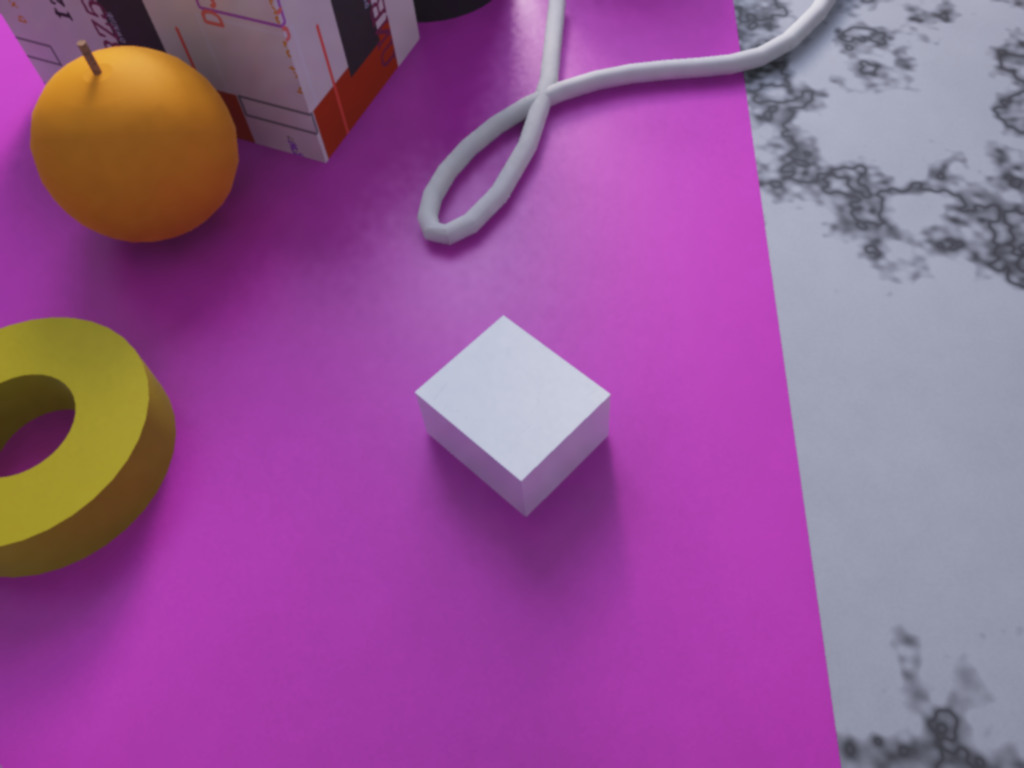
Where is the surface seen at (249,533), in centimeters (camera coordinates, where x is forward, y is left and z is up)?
(23.6, 7.0, -4.0)

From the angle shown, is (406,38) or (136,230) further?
(406,38)

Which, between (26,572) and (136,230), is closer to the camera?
(26,572)

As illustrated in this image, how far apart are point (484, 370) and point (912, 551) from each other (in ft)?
0.383

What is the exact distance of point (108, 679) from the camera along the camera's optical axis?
21.7cm

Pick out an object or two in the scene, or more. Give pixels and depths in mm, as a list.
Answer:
- block [515,414]: 225 mm

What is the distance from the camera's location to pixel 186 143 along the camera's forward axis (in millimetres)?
261

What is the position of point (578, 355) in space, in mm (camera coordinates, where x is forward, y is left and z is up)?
(260, -19, 8)

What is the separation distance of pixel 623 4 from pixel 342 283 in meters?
0.167

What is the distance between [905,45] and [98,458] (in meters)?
0.303

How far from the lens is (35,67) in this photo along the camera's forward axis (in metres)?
0.338

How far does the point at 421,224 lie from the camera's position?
28.5 centimetres

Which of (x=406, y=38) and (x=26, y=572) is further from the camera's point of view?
(x=406, y=38)

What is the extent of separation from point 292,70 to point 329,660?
0.179 meters

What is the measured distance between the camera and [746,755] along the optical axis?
198mm

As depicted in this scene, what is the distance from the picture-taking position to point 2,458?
0.254 metres

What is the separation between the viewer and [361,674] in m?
0.214

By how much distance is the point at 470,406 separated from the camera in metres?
0.228
